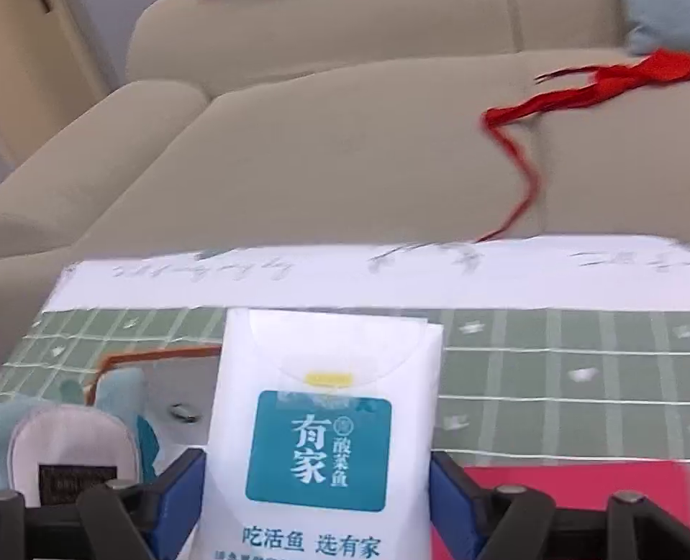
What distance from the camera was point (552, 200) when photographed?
578 mm

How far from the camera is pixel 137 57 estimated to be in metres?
1.248

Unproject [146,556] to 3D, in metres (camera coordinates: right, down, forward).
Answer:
(-0.030, 0.042, 0.071)

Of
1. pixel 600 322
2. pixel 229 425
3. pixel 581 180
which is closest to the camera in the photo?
pixel 229 425

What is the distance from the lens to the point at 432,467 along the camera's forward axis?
0.135 meters

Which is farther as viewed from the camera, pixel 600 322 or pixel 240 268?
pixel 240 268

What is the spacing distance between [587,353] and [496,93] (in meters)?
0.534

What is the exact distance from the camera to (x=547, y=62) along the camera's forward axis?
0.857 meters

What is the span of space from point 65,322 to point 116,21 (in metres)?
1.189

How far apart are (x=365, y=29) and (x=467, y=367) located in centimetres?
88.0

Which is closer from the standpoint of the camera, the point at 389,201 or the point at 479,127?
the point at 389,201

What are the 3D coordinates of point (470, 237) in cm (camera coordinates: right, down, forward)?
(13.2, -4.6, 55.6)

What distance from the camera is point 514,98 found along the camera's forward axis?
76.9cm

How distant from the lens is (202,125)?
1030 millimetres

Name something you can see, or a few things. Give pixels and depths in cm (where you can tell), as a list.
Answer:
- red ribbon (600, 88): 66.3 cm
- green checked tablecloth (614, 369): 37.3 cm
- pink lid (619, 482)
- beige sofa (362, 139): 77.0 cm
- white tissue pack (323, 448): 13.7 cm

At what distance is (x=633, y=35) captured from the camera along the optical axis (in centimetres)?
79.4

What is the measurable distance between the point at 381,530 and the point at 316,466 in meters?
0.024

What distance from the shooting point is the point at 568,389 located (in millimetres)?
371
